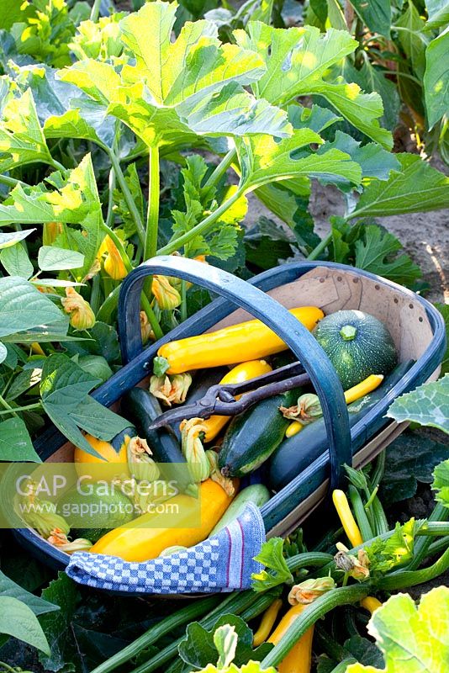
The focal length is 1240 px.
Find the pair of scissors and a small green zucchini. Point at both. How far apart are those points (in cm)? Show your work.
Pair of scissors: pixel (230, 392), depth ≈ 150.8 cm
Small green zucchini: pixel (255, 435), depth ≈ 147.7 cm
Offset across the image ≈ 5.7 cm
Depth offset = 150.8 − 147.7 = 3.1 cm
Straight-line distance = √(offset across the image² + depth offset²) = √(5.7² + 3.1²) = 6.5 cm
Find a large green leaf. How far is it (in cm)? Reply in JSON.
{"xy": [311, 71], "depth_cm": 156.5}
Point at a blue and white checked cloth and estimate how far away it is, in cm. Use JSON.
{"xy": [182, 566], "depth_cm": 132.1}
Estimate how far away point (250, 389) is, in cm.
152.4
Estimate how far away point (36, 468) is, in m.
1.458
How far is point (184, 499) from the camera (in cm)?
146.1
